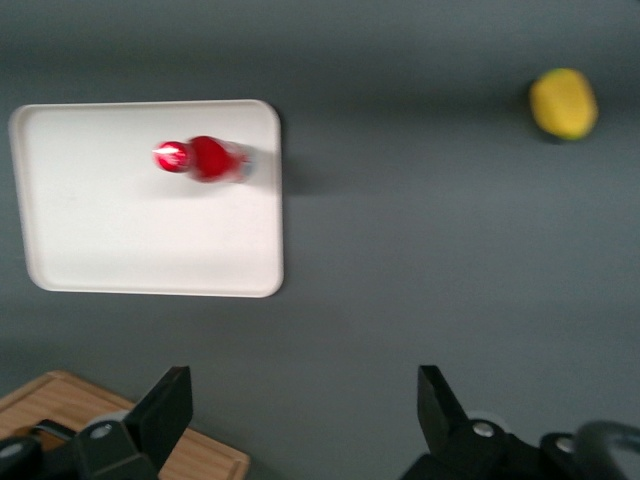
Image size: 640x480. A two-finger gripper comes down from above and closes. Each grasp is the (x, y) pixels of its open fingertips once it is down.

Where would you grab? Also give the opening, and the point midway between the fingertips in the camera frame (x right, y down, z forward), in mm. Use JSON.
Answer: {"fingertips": [[175, 192], [205, 128]], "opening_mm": 71, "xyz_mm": [-134, -80, 383]}

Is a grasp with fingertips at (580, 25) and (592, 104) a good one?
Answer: No

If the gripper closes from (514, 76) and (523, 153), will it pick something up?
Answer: No

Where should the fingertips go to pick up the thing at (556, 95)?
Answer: [[554, 67], [562, 145]]

